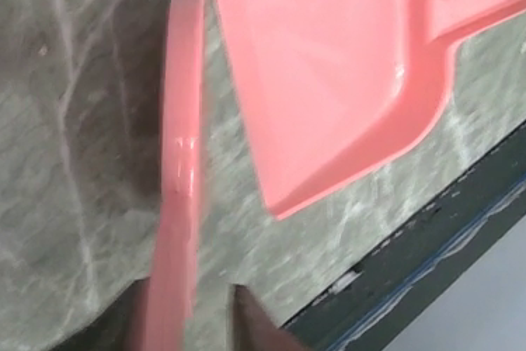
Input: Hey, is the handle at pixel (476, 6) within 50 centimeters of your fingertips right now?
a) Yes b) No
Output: a)
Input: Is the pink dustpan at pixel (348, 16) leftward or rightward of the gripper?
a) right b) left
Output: a)
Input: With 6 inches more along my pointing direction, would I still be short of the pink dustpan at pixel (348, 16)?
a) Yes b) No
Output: a)
